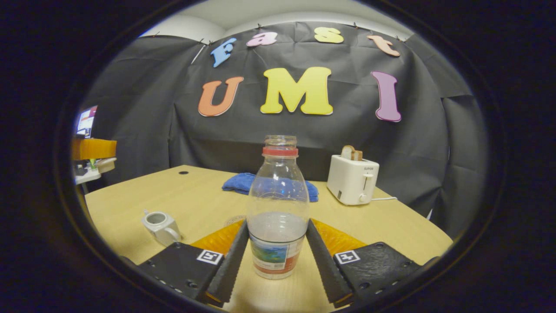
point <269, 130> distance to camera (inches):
27
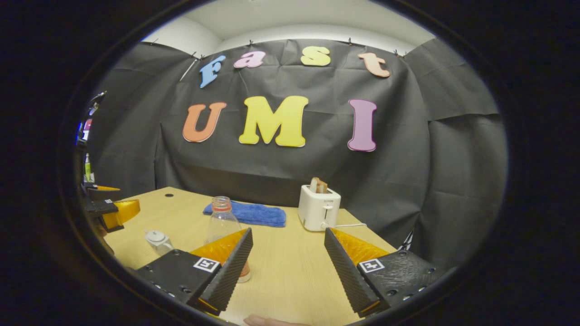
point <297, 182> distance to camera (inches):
28
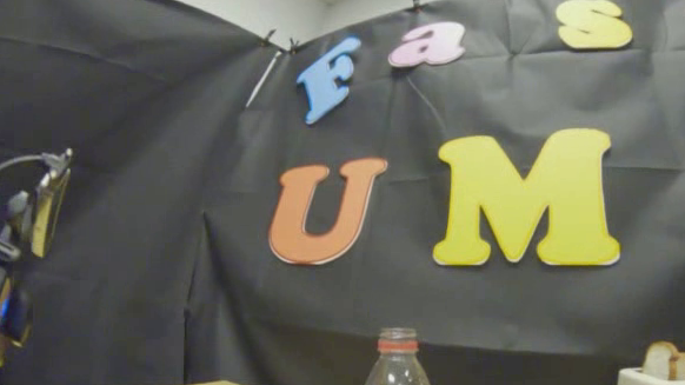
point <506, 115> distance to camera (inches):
31
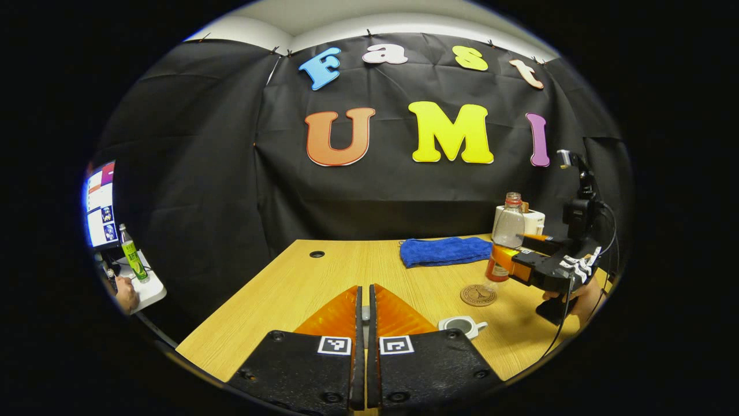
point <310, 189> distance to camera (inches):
28
